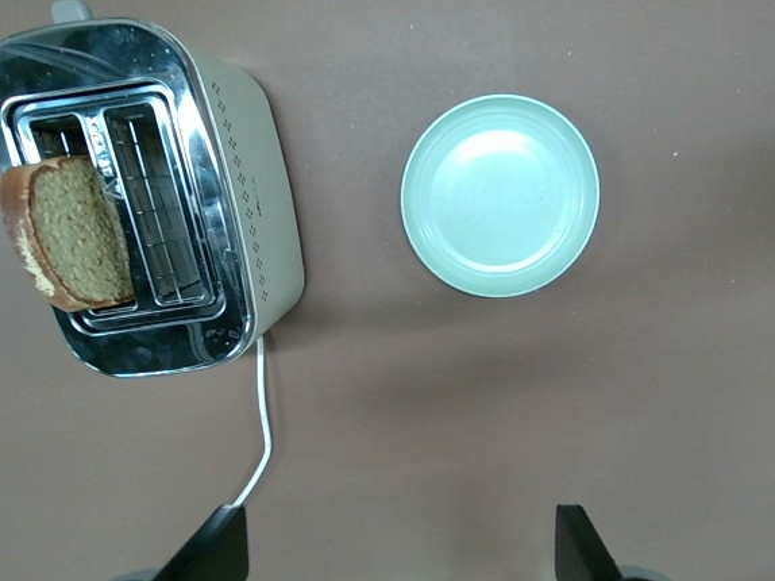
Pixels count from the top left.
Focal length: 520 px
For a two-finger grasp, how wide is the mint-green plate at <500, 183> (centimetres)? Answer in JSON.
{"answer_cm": 19.8}
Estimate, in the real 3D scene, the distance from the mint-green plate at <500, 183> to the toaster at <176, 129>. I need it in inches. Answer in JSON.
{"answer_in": 12.0}
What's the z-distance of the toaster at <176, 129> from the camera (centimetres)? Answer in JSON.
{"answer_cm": 35.5}
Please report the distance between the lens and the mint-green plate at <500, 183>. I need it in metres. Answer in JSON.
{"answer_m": 0.537}
